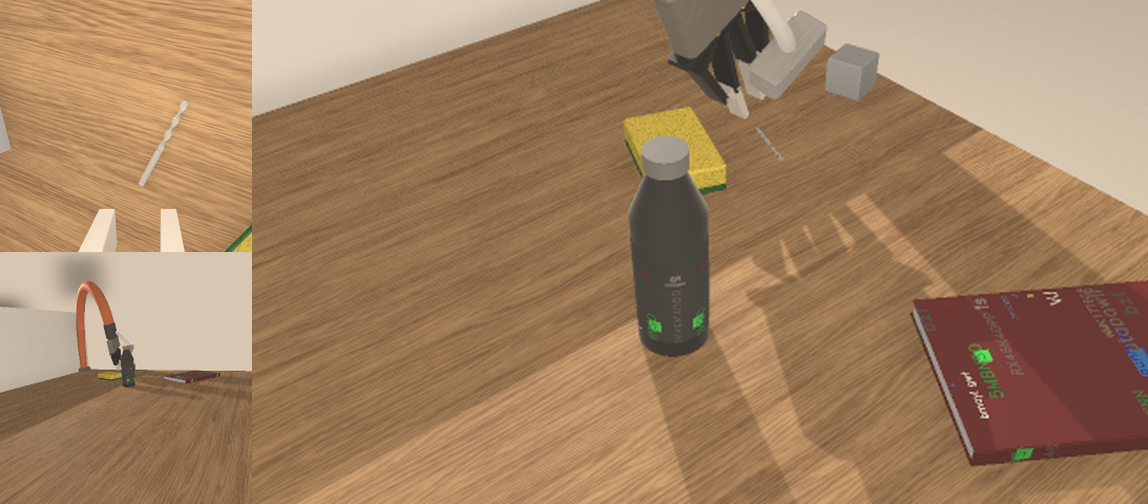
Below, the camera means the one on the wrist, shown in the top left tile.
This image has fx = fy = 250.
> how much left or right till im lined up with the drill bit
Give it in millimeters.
11 mm right
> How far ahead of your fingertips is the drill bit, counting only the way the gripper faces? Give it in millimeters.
33 mm
